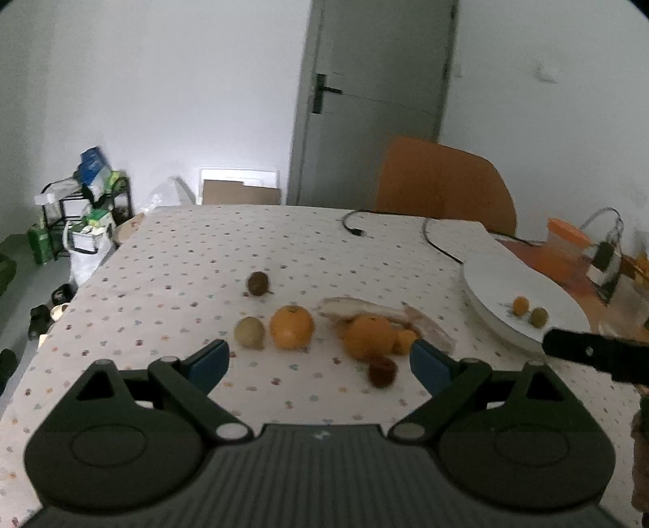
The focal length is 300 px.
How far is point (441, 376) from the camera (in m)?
0.106
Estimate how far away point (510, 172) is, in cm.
107.6
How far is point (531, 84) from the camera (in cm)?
84.7
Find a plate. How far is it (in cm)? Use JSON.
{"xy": [494, 284], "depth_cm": 37.7}
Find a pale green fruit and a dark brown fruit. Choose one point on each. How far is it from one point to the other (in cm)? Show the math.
Pale green fruit: pixel (249, 332), depth ≈ 24.2 cm
Dark brown fruit: pixel (258, 283), depth ≈ 30.8 cm
Offset in the image plane ≈ 3.9 cm
Depth offset = 30.8 − 24.2 = 6.6 cm
Straight-line distance = √(offset in the image plane² + depth offset²) = √(3.9² + 6.6²) = 7.7 cm
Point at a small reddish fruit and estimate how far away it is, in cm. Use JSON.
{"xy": [382, 372], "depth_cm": 22.6}
